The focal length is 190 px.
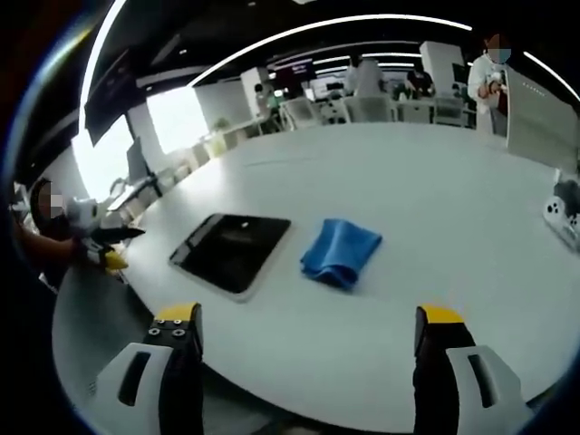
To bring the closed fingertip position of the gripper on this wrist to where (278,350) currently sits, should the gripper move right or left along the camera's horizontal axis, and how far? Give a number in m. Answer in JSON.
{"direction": "left", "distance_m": 0.034}

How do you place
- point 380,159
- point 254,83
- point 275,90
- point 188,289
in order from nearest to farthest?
point 188,289
point 380,159
point 275,90
point 254,83

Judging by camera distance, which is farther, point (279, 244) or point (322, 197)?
point (322, 197)

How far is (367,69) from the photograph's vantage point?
1.610 m

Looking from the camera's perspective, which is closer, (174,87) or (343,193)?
(343,193)

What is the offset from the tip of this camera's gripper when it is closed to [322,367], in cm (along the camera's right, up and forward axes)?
(0.8, -8.1, 1.3)

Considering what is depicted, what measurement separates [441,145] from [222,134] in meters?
4.037

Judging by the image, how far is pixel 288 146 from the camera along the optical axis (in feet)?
2.576

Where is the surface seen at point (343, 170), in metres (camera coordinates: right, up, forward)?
(0.107, 0.127, 0.458)

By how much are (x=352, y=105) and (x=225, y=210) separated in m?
1.634

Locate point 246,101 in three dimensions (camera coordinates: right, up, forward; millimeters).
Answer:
(-1834, 4012, 5307)

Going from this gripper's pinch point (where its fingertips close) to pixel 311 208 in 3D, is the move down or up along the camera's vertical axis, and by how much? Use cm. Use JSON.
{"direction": "up", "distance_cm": 7.9}

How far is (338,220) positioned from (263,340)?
191mm

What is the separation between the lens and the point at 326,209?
0.339 m

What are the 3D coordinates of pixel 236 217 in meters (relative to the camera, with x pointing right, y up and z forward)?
(-0.135, 0.008, 0.382)

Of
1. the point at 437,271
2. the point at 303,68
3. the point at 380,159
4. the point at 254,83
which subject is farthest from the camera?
the point at 254,83

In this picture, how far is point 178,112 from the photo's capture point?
378.3 cm

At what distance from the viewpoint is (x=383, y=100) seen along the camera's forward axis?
1.345 m

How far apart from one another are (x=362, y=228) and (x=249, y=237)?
7.15 inches

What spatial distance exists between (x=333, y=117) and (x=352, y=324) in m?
2.493

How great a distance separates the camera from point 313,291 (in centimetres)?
21.4

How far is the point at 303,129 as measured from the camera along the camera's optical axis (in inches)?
42.07

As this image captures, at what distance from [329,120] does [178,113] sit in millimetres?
4366

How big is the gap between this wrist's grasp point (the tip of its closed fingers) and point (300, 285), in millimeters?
101

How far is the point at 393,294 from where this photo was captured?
18.3cm

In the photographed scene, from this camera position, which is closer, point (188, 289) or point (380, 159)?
point (188, 289)

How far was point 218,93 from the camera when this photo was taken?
455.5 centimetres
